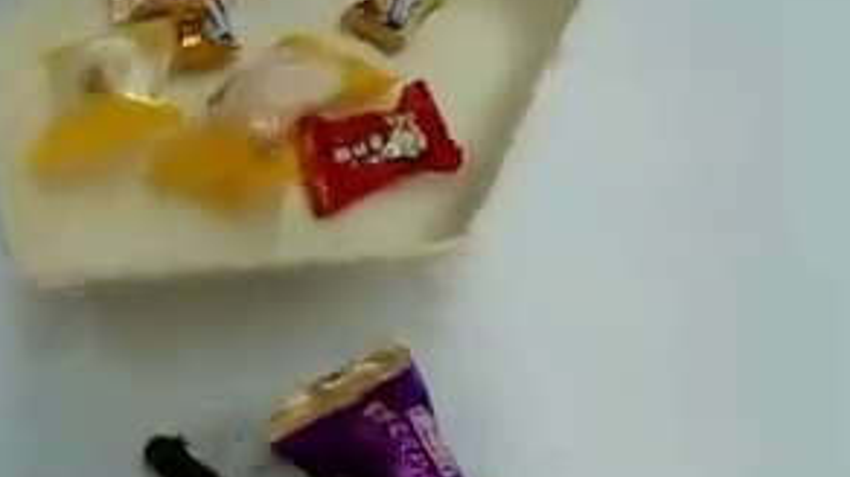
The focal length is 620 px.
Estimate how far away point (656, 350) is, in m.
0.167
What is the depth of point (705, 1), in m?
0.250
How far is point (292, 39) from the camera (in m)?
0.202
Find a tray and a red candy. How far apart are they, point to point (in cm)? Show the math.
Tray: at (487, 45), depth ≈ 21.2 cm
Red candy: at (362, 152), depth ≈ 17.2 cm
Offset in the image plane ≈ 6.0 cm
Depth offset = 21.2 − 17.2 = 4.0 cm
Total distance = √(offset in the image plane² + depth offset²) = √(6.0² + 4.0²) = 7.2 cm
